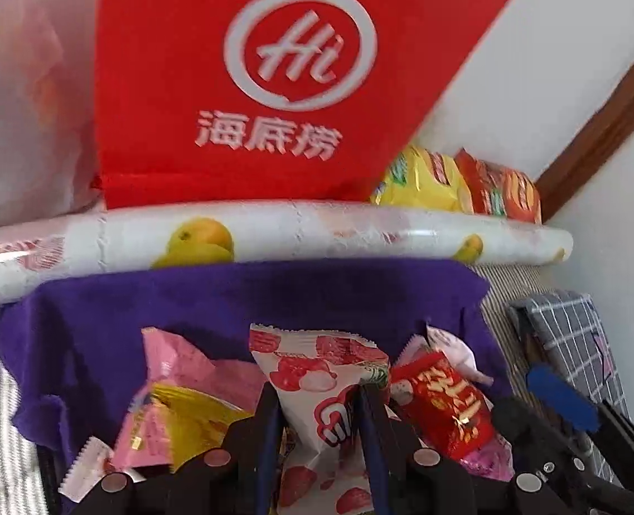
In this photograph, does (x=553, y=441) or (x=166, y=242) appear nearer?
(x=553, y=441)

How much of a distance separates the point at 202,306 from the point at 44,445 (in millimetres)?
129

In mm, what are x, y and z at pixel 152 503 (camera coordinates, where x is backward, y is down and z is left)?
(-58, 56, 40)

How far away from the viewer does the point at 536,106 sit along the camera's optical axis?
411 millimetres

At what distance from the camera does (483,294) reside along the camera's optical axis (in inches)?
11.17

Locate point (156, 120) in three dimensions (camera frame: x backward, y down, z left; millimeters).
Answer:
(-180, -86, 96)

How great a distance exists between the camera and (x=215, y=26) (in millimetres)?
142

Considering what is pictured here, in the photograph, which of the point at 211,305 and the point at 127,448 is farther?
the point at 211,305

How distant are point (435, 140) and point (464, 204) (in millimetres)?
110

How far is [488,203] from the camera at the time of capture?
0.416 m

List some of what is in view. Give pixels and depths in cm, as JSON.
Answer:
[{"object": "pink-and-gold packet", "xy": [175, 409], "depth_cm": 11.4}, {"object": "white strawberry snack packet", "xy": [320, 382], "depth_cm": 10.8}, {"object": "red packet", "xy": [449, 409], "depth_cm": 16.1}, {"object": "purple cloth", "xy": [192, 298], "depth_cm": 20.1}]

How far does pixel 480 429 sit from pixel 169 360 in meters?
0.176

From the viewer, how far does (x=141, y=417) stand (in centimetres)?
13.5

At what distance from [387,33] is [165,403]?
22.0 centimetres

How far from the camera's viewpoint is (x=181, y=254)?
19.0 centimetres

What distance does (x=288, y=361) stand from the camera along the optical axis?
0.114 m

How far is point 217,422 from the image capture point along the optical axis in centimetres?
12.0

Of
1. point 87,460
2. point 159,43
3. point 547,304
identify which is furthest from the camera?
point 547,304
